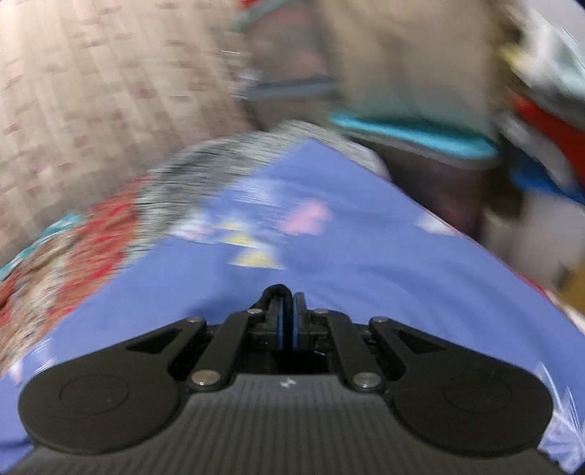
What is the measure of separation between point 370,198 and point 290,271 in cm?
18.3

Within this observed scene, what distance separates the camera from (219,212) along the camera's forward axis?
0.50m

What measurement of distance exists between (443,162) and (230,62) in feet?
3.12

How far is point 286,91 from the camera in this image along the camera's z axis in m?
0.72

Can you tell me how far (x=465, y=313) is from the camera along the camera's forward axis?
0.28m

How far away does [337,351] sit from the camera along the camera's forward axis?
0.224ft

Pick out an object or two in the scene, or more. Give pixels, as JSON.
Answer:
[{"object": "pants", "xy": [276, 291]}]

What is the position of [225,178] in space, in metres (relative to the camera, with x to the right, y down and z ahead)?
(-0.126, -0.120, 0.562)

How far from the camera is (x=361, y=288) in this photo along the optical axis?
373 millimetres

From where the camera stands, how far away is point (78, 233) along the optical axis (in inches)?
26.17

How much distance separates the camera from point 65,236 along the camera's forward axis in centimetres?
69.8

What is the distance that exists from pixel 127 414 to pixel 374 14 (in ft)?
1.60

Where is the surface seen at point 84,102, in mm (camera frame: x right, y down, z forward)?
(-778, -514, 756)

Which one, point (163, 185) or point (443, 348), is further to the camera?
point (163, 185)

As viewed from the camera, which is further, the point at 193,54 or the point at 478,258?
the point at 193,54

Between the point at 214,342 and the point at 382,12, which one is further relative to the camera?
the point at 382,12

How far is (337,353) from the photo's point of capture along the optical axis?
0.07m

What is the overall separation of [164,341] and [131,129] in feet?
3.65
